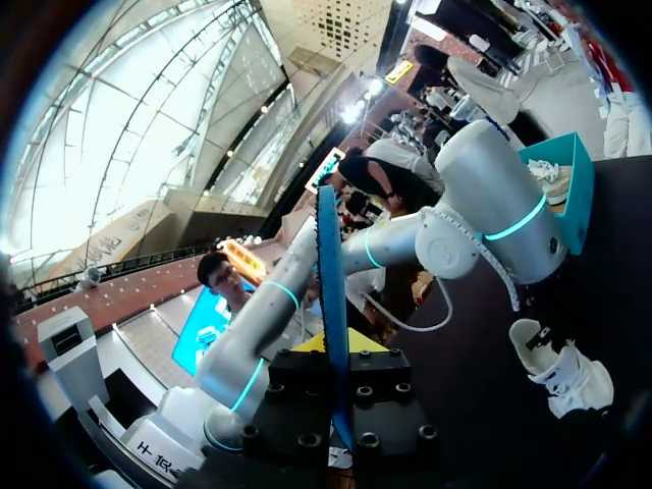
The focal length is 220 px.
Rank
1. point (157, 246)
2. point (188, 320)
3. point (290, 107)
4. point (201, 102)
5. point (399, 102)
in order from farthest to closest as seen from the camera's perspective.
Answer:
point (290, 107) → point (399, 102) → point (157, 246) → point (201, 102) → point (188, 320)

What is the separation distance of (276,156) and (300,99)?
202.2 cm

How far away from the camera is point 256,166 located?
228.93 inches

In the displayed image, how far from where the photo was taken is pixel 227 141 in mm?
4371

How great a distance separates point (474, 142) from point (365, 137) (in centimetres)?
669.7

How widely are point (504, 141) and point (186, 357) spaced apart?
2.08m

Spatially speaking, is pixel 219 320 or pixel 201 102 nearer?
pixel 219 320

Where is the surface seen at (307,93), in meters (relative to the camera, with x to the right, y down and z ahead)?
(-1.004, -4.677, 5.069)

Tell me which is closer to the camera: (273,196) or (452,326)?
(452,326)

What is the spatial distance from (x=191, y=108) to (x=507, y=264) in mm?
5016

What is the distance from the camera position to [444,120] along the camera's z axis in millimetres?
4057

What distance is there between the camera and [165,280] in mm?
2681

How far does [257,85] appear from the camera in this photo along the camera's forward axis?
388.3cm

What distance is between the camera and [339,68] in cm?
455.5

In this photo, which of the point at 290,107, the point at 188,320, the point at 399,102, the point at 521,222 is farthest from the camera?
the point at 290,107

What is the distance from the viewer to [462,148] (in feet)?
0.56

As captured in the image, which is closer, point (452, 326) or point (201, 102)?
point (452, 326)

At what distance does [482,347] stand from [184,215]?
5.84 metres

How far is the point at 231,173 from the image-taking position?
515.2cm

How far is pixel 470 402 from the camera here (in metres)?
0.35

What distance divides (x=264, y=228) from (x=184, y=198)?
360.3cm

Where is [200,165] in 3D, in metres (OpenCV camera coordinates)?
(-3.360, -2.032, 4.026)

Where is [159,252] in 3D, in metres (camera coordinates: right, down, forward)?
(-4.409, 0.037, 3.832)
